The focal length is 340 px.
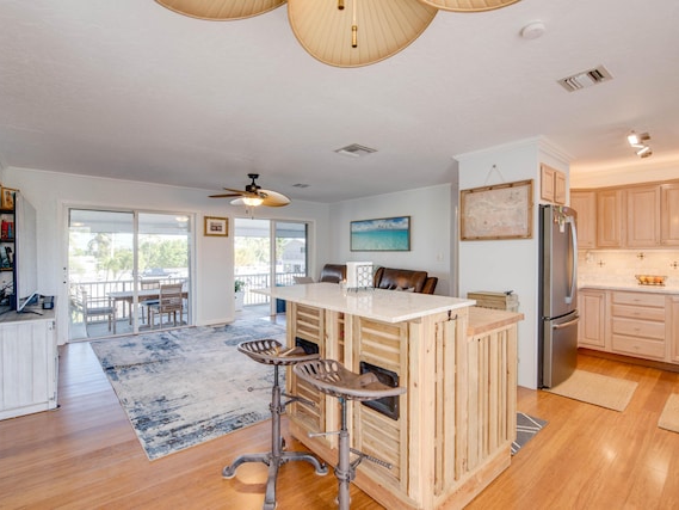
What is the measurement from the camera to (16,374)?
291 centimetres

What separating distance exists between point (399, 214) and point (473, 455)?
4.95 m

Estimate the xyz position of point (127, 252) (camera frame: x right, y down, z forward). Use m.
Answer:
(-3.45, -0.04, 5.57)

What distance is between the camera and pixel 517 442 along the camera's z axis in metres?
2.52

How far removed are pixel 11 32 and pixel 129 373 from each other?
131 inches

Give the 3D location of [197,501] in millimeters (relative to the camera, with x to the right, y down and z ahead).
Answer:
(-804, 1395, 1940)

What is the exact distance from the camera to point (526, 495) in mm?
1984

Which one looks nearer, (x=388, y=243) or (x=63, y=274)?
(x=63, y=274)

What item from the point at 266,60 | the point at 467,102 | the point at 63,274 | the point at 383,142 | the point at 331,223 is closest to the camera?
the point at 266,60

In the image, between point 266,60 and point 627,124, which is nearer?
point 266,60

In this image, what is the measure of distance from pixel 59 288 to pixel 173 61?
15.0 feet

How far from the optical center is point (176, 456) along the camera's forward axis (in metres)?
2.35

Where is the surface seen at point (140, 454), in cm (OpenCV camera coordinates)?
(-138, 138, 238)

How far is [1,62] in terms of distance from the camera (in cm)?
208

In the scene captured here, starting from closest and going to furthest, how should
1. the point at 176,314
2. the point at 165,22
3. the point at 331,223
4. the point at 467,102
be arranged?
the point at 165,22 → the point at 467,102 → the point at 176,314 → the point at 331,223

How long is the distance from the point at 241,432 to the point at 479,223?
10.4 feet

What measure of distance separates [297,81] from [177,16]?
83 centimetres

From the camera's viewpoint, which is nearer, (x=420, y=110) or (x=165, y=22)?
(x=165, y=22)

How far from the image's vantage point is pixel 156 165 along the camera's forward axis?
4518mm

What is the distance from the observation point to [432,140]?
347 centimetres

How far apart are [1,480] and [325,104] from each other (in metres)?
3.28

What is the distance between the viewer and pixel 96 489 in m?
2.04

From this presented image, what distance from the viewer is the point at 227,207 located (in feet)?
21.2
